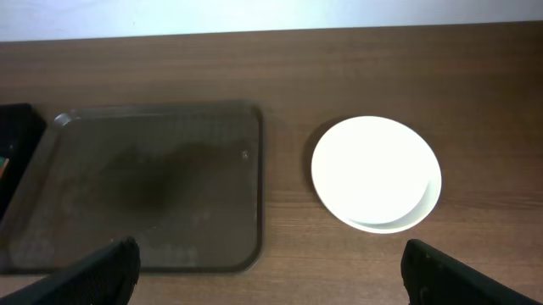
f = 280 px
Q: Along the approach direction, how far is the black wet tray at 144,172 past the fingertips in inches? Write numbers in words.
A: Thirteen inches
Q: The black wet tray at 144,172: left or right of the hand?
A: Left
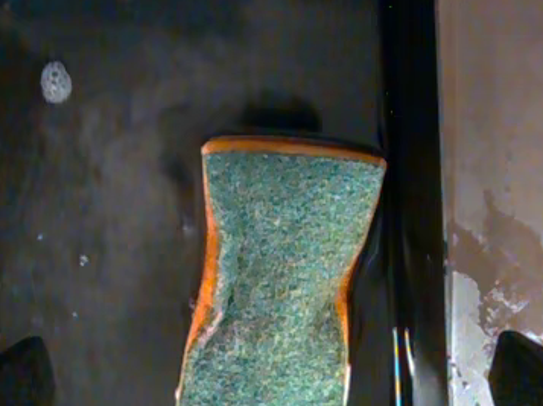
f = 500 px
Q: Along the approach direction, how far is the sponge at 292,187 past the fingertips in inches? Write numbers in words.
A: Two inches
